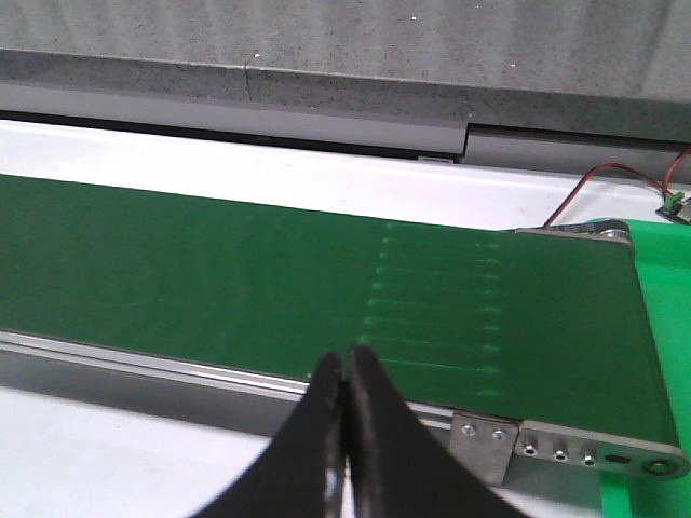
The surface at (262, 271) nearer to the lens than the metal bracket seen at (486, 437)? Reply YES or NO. NO
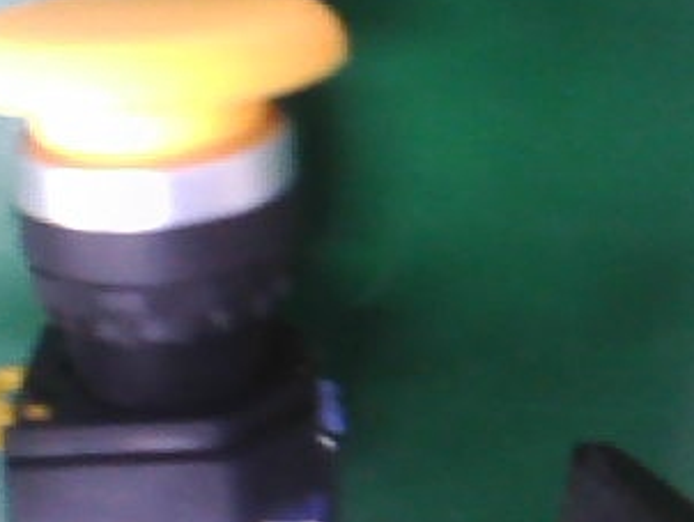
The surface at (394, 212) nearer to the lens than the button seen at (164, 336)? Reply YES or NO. NO
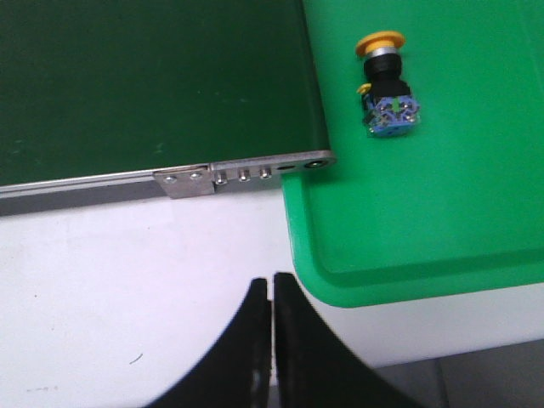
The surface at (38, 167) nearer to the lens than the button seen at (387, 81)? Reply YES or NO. YES
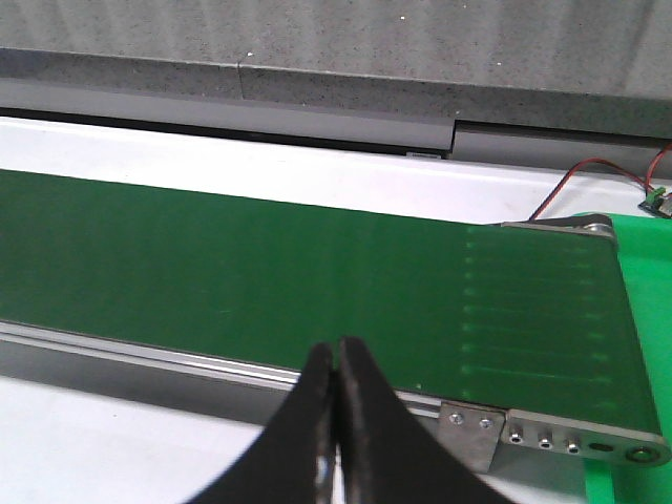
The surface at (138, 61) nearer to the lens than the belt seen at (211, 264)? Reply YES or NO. NO
